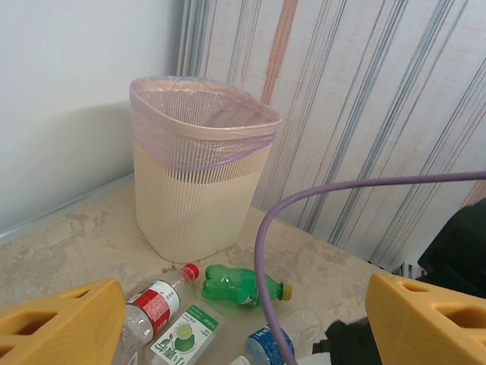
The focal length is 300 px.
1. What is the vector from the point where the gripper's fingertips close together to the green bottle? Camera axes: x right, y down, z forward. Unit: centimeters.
[-1.7, 14.6, 41.9]
